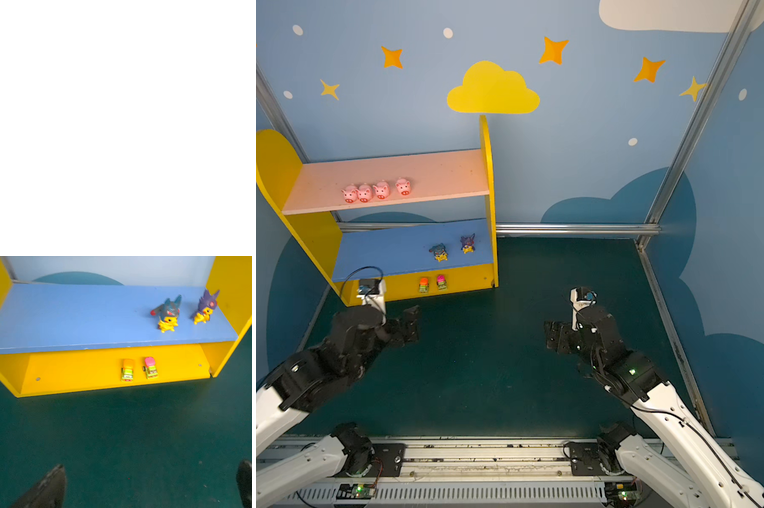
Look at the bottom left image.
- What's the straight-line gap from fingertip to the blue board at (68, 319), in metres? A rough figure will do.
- 0.31 m
